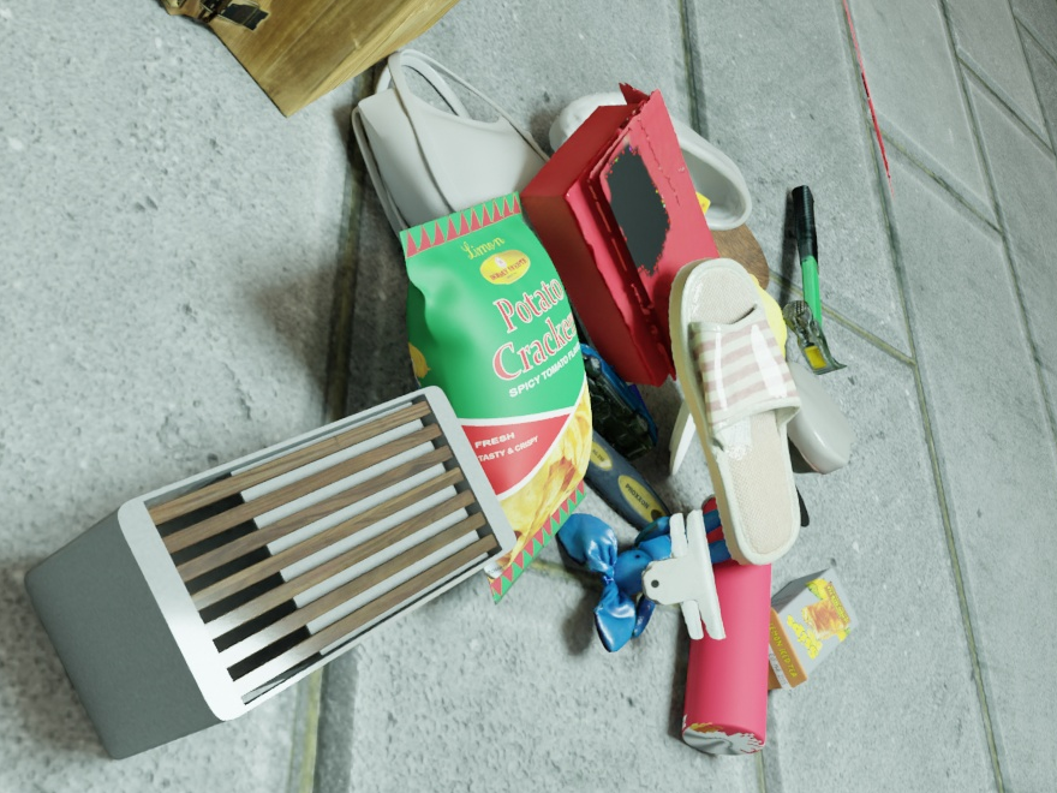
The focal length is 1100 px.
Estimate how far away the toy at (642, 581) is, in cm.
90.3
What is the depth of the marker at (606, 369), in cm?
100.0
